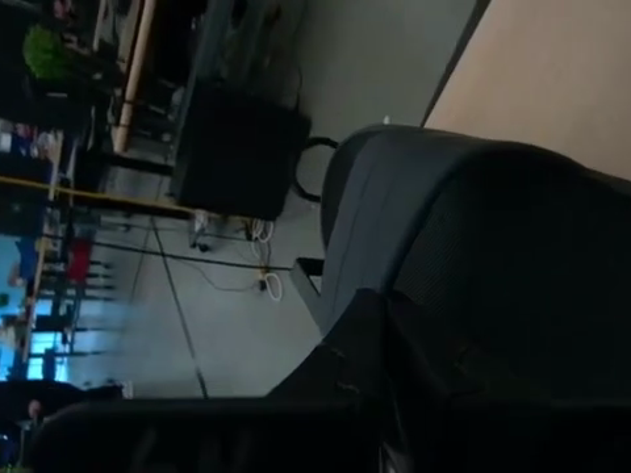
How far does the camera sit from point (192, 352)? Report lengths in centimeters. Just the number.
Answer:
312.4
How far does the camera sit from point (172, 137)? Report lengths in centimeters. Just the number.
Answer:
255.6
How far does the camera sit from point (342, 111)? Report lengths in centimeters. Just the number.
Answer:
190.5
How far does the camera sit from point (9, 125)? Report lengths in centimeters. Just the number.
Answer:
355.1
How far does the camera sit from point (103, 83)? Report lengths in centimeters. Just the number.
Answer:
235.7
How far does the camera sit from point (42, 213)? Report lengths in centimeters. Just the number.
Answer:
249.7
